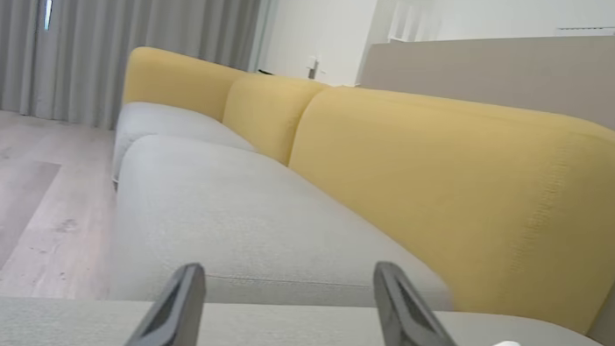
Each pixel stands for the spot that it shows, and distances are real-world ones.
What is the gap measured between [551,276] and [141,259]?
693 mm

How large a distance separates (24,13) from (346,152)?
2.817 metres

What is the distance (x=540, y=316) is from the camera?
77.2cm

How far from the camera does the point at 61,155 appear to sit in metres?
2.237

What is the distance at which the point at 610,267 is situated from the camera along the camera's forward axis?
0.815 meters

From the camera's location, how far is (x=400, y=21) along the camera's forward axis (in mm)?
1991

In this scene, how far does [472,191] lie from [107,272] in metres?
0.957

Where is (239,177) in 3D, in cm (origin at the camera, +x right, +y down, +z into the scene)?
(-16.4, 1.3, 104.6)

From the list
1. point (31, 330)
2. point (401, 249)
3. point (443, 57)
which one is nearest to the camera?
point (31, 330)

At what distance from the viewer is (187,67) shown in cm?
265.9

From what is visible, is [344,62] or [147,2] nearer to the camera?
[344,62]

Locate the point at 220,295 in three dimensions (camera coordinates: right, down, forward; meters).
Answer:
(-0.122, 0.172, 0.580)

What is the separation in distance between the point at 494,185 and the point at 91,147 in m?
2.409

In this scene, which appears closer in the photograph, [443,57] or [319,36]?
[443,57]

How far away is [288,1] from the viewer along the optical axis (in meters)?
2.985

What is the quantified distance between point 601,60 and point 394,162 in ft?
1.636

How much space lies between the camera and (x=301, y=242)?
28.18 inches

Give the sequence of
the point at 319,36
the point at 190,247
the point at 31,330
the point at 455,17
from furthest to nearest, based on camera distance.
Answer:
the point at 319,36 > the point at 455,17 > the point at 190,247 > the point at 31,330

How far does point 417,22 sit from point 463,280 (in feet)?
4.904

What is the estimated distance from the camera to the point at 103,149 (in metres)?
2.604

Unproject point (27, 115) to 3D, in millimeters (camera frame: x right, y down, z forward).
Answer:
(-2022, -423, 3075)

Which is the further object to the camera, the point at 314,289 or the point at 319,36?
the point at 319,36

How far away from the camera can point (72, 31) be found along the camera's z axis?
3115 mm
